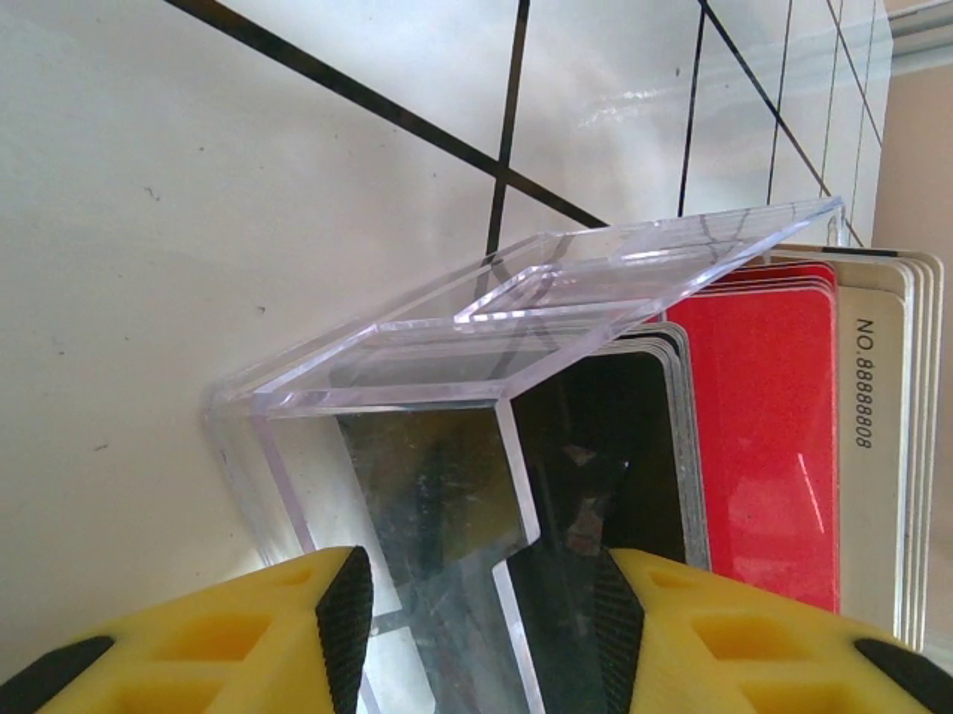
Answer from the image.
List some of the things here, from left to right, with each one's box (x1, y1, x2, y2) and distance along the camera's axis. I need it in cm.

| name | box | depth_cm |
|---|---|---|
| black card | [508, 338, 685, 713] | 8.7 |
| red card | [667, 275, 840, 611] | 10.4 |

